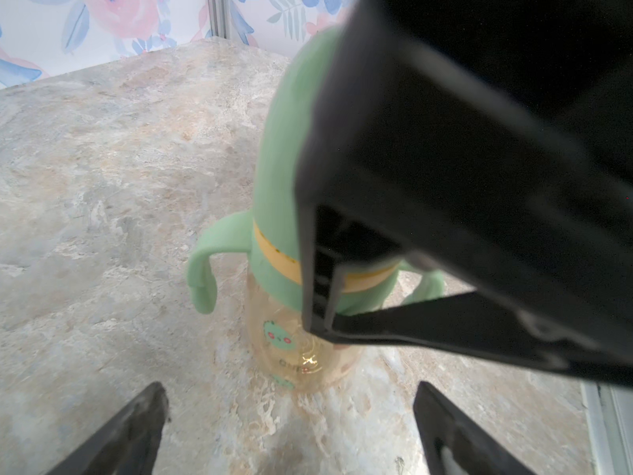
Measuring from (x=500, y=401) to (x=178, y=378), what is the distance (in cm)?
19.7

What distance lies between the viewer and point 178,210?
0.785ft

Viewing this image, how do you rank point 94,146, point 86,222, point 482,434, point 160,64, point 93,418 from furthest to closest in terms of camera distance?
1. point 160,64
2. point 94,146
3. point 86,222
4. point 93,418
5. point 482,434

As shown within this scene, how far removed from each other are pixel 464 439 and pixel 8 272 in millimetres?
284

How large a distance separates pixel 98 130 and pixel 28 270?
0.675 ft

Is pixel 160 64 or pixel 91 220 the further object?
pixel 160 64

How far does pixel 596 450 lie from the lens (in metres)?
0.166

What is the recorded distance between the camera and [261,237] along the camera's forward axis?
3.54 inches

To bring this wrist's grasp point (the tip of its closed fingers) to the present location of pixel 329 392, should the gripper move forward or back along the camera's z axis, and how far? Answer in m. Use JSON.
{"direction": "forward", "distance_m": 0.065}

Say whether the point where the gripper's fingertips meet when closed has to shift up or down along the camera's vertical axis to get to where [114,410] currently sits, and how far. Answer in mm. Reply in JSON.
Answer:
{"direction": "down", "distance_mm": 37}

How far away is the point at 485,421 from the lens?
0.164m

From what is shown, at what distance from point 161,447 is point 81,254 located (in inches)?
6.03

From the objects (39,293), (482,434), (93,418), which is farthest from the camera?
(39,293)

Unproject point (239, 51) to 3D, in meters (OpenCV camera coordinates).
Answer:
(-0.173, -0.385, 0.578)

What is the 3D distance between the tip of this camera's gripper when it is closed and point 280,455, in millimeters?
69

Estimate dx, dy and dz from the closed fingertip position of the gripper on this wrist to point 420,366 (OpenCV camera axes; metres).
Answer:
(0.076, 0.027, 0.085)

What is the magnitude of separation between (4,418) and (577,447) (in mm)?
315

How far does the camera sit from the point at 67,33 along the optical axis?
0.413m

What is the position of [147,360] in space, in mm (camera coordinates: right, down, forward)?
(-104, 71, 153)

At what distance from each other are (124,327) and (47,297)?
6.4cm

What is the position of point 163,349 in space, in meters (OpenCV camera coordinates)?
(-0.098, 0.067, 0.159)

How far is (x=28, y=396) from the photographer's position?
13.1 cm

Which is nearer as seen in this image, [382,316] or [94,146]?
[382,316]

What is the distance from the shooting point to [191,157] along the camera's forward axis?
29.7 centimetres

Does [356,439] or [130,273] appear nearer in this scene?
[356,439]

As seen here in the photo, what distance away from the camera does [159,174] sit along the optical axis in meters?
0.269

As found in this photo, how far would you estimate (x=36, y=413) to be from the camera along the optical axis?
12.7cm
